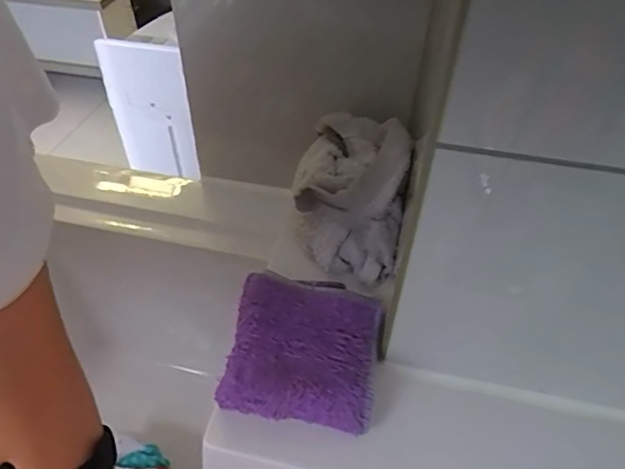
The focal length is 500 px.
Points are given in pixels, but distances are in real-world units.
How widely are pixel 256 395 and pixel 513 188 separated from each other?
282 millimetres

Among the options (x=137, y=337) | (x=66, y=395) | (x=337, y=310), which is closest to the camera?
(x=66, y=395)

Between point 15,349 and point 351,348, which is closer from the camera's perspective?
point 15,349

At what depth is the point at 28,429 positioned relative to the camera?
0.284 m

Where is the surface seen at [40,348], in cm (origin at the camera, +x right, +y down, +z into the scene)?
(-15.4, 6.5, 28.2)

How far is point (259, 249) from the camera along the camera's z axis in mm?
494

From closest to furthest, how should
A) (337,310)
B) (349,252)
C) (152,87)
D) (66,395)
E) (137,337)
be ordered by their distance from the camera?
1. (66,395)
2. (337,310)
3. (349,252)
4. (137,337)
5. (152,87)

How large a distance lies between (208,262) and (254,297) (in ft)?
0.575

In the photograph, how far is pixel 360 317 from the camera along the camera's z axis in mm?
349

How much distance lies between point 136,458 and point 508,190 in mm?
440

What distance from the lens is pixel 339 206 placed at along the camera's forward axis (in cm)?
37.3

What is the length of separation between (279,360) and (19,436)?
156 mm

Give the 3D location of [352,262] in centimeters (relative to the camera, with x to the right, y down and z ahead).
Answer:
(3.2, 2.2, 39.4)

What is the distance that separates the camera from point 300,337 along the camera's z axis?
33.0 centimetres

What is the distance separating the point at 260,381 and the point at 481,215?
0.291 m

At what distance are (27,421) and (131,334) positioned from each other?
1.158 feet

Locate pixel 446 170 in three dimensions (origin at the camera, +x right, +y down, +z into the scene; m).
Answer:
(0.131, -0.062, 0.491)

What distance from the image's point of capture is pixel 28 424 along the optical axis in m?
0.283

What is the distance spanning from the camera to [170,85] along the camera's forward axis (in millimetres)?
832

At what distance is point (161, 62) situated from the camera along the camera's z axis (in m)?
0.807

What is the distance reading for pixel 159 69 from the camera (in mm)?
820

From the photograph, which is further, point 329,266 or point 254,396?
point 329,266

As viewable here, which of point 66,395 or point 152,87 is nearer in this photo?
point 66,395
